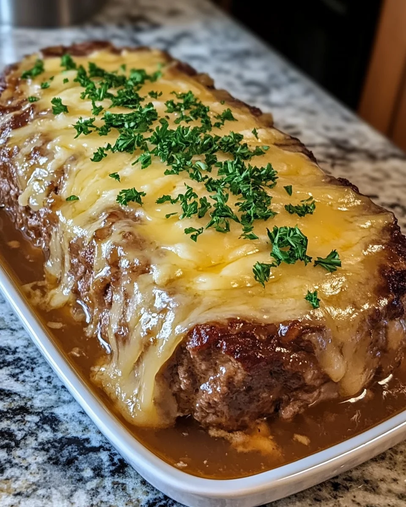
measured depth of the parsley flake at (288, 245)	31 centimeters
